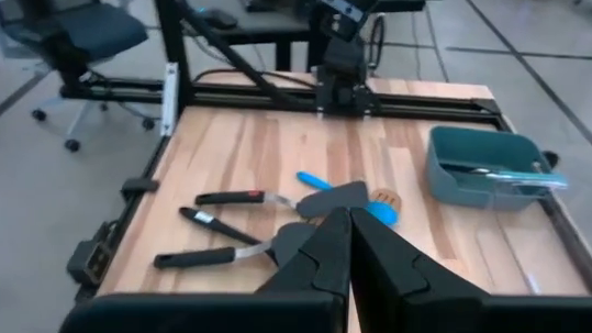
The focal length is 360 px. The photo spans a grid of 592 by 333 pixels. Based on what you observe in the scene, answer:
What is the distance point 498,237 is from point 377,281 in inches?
24.08

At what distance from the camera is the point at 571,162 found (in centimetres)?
203.6

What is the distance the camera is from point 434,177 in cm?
62.8

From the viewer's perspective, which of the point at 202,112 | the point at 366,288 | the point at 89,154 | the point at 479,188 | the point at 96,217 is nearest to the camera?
the point at 366,288

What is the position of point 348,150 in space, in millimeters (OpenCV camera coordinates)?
(111, -34, 739)

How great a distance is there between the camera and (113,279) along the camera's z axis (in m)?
0.518

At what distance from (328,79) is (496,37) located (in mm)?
3292

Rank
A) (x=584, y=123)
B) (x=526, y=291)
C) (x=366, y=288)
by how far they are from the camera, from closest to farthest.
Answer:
(x=366, y=288) → (x=526, y=291) → (x=584, y=123)

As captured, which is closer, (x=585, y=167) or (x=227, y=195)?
(x=227, y=195)

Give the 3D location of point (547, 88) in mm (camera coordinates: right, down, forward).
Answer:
(1958, -606, 2644)

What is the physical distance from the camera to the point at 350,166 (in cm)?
70.3

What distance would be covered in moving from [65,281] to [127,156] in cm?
70.6

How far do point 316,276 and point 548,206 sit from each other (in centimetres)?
72.6

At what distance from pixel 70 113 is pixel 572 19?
4861 mm

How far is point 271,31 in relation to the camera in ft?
3.328

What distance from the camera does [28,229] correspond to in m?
1.567

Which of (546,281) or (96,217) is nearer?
(546,281)

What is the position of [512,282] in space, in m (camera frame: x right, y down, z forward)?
(0.330, 0.177, 0.525)

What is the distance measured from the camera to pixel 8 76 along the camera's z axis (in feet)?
7.977

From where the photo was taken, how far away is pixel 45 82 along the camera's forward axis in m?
2.397

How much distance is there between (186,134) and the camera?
0.758 metres

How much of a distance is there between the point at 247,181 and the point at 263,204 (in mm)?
63

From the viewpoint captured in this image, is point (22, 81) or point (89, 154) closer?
point (89, 154)
